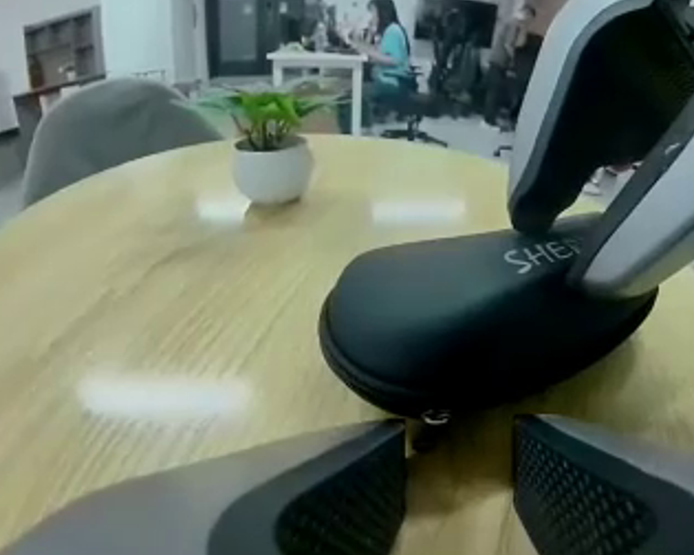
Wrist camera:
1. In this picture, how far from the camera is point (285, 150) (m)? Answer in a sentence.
Measured from the camera, point (285, 150) is 0.226 m away.
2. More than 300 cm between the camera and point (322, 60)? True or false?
False
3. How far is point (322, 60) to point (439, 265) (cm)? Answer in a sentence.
Measured in 3D, the distance from point (322, 60) to point (439, 265) is 223.1 cm.
